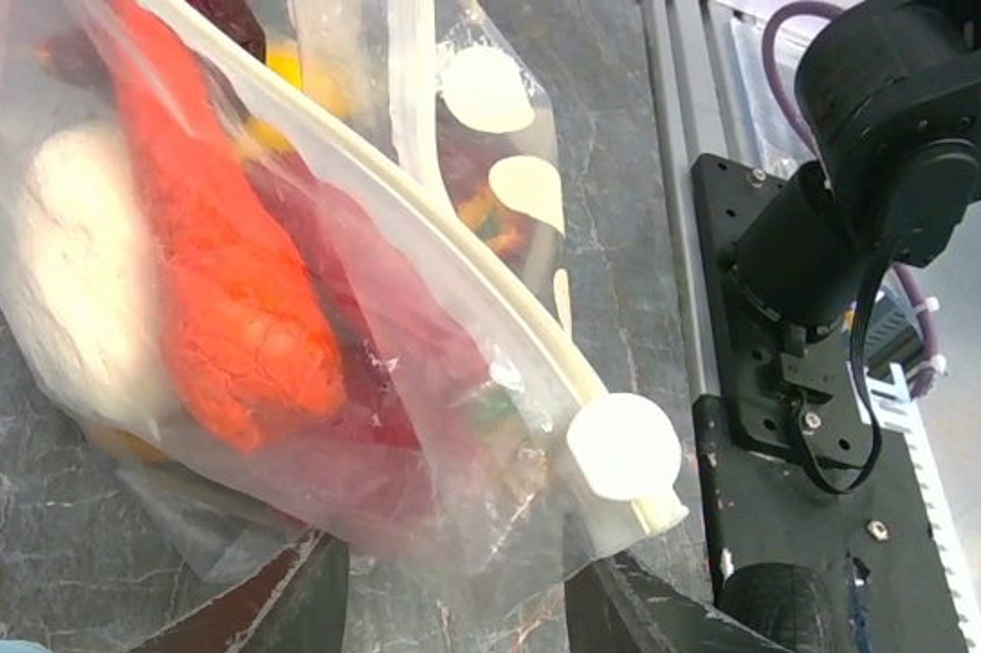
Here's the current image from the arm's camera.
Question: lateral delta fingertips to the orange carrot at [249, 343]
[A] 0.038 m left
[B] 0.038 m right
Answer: A

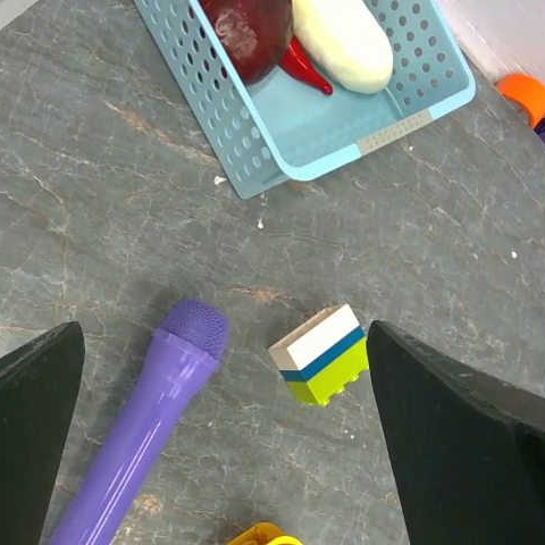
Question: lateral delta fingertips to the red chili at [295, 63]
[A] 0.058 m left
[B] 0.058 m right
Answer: B

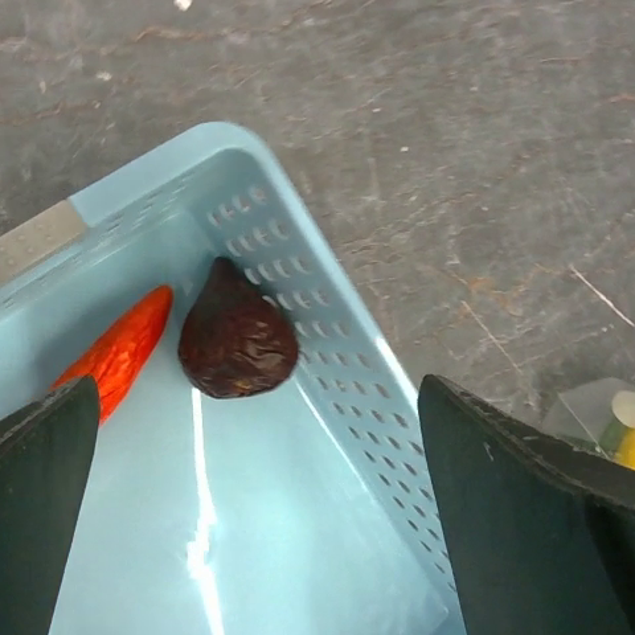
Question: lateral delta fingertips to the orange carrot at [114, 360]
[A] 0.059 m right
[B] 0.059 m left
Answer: B

